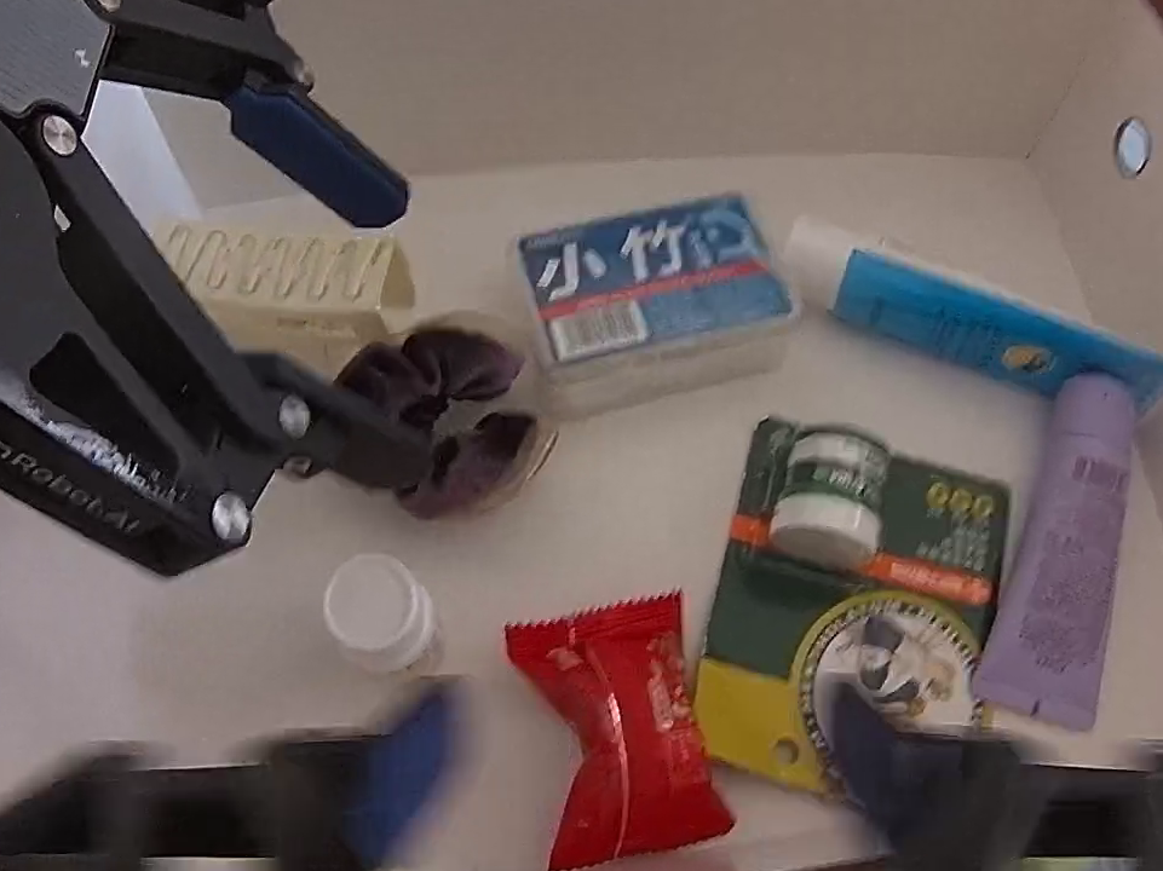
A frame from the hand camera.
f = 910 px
Q: If something is placed just left of the purple tube near (1058, 558) in the picture, is it on the side of the purple tube near (1058, 558) that faces the small white bottle near (380, 612)?
a: yes b: no
A: a
Q: After spinning the image half a turn, is the green carded balm on the left-hand side?
a: no b: yes
A: b
Q: In the camera image, is it false that the brown scrunchie isn't on the green carded balm's left?
a: no b: yes
A: b
Q: Sorting detections by x ascending, would the cream hair clip come after or before an object sitting exactly at the image centre?
a: before b: after
A: a
Q: Would the cream hair clip be on the left or right hand side of a person looking over the camera's shoulder?
a: left b: right
A: a
Q: A mislabeled point sits on the blue toothpaste tube near (985, 328) although it was supposed to mark the small white bottle near (380, 612). Is the mistake an offset to the left or right?
a: right b: left
A: a
